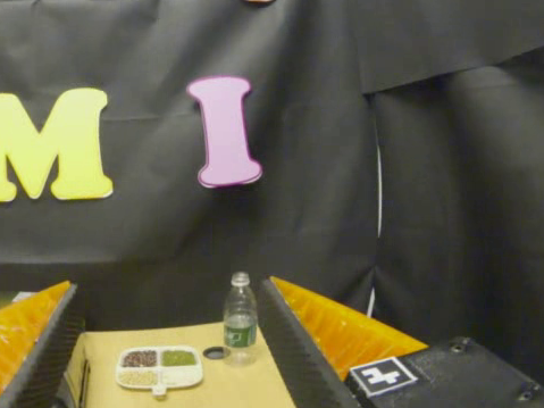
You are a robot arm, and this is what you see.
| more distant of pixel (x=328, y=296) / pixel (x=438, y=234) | pixel (x=328, y=296) |
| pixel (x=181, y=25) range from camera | 85.8 centimetres |
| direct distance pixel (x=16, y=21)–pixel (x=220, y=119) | 65.6 centimetres |
